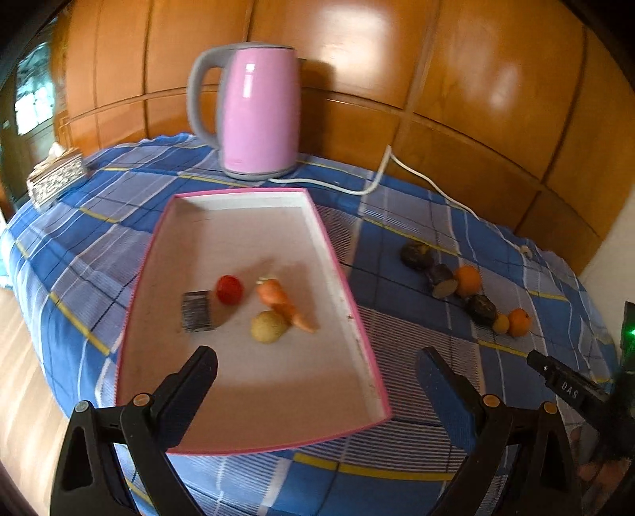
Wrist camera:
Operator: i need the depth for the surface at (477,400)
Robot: The camera is separated from the surface at (477,400) by 6.2 centimetres.
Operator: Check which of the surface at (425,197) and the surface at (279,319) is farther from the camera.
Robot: Of the surface at (425,197) and the surface at (279,319), the one farther from the camera is the surface at (425,197).
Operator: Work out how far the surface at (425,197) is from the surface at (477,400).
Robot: The distance separating the surface at (425,197) and the surface at (477,400) is roughly 46.7 centimetres.
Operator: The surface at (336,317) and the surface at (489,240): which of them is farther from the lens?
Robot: Of the surface at (336,317) and the surface at (489,240), the camera is farther from the surface at (489,240).
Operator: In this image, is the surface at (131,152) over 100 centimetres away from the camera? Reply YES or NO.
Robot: NO
